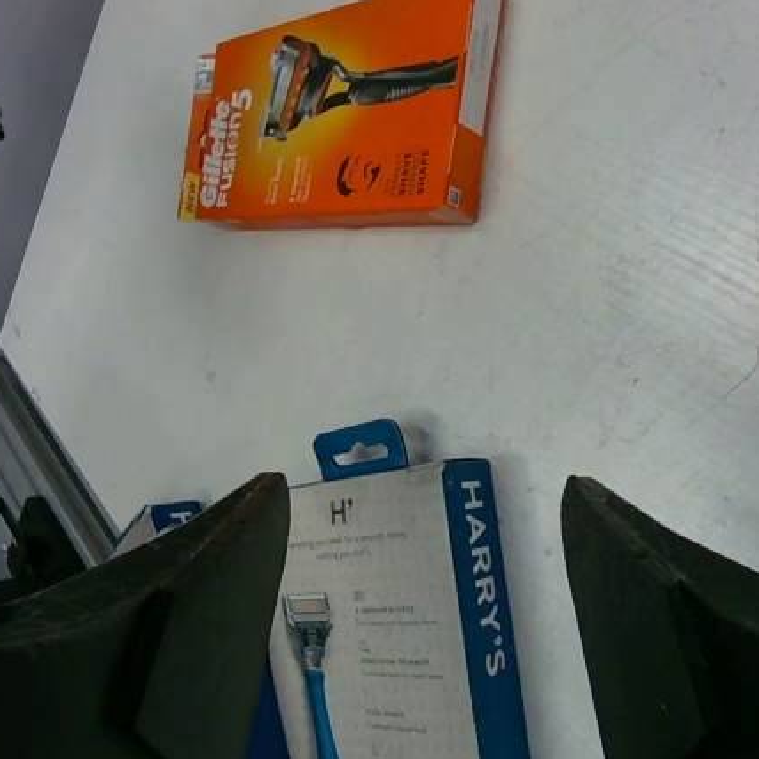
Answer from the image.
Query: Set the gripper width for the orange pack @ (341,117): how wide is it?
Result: 10.2 cm.
